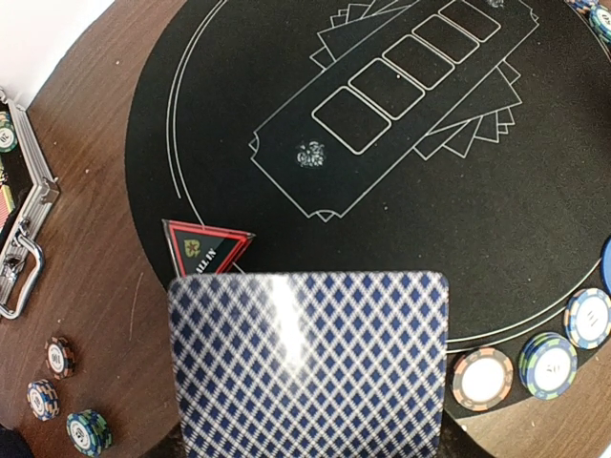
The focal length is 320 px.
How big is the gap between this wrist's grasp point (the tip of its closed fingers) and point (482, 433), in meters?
0.148

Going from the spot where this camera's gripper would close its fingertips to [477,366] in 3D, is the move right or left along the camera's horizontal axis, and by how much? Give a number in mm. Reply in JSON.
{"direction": "right", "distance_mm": 95}

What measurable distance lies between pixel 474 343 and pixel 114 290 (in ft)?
0.863

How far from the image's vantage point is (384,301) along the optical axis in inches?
2.54

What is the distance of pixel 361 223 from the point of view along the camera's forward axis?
0.631ft

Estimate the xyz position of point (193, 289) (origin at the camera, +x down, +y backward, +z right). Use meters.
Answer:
(0.010, -0.062, -0.024)

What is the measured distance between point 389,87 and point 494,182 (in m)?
0.095

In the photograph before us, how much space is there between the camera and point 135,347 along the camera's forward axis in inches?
8.35

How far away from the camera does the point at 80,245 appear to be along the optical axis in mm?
235

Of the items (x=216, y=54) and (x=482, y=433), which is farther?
(x=216, y=54)

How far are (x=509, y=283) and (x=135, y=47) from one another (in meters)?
0.391

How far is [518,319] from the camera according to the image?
0.547ft

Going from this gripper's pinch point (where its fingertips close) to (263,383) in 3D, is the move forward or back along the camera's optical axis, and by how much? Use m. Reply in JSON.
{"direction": "back", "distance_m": 0.032}

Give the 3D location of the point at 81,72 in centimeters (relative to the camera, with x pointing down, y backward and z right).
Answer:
(-19.5, -27.4, -27.2)

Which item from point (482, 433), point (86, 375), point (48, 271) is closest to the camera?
point (482, 433)

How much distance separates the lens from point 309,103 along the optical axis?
21.0cm

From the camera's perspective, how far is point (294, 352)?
0.204 feet

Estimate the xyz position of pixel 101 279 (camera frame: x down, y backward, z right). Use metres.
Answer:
(0.034, -0.226, -0.176)

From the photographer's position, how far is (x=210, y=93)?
0.743 ft

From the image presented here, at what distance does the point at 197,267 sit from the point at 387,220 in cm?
12.5

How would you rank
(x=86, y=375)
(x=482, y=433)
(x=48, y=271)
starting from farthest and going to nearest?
(x=48, y=271)
(x=86, y=375)
(x=482, y=433)

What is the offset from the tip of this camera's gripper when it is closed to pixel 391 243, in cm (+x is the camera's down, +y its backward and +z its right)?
(-5.0, -9.4, 4.5)

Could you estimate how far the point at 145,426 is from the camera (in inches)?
7.97

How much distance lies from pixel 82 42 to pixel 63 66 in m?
0.040

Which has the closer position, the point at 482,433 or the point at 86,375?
the point at 482,433

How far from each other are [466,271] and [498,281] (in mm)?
23

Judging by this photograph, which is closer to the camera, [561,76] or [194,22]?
[561,76]
